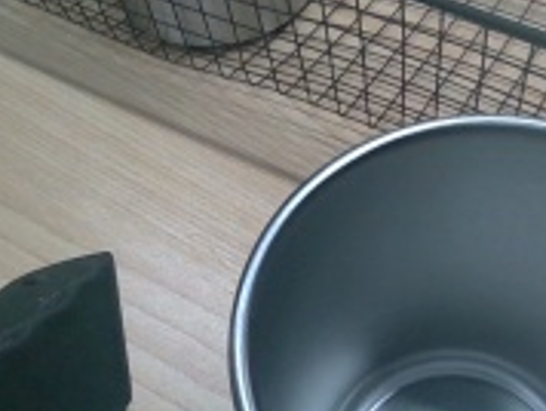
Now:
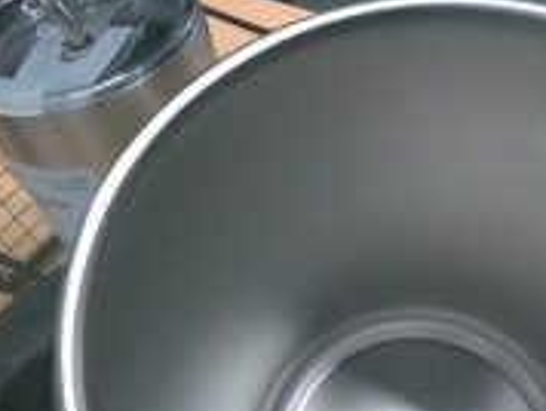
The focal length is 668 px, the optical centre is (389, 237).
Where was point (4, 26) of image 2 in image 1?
out of view
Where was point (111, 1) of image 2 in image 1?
out of view
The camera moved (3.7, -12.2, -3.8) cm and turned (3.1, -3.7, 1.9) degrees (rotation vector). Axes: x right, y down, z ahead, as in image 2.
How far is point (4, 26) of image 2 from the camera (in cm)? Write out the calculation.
In image 1: out of view, so can't triangulate
Estimated depth ~ 22.7 cm
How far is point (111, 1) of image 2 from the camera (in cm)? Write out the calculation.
In image 1: out of view, so can't triangulate
Estimated depth ~ 23.6 cm
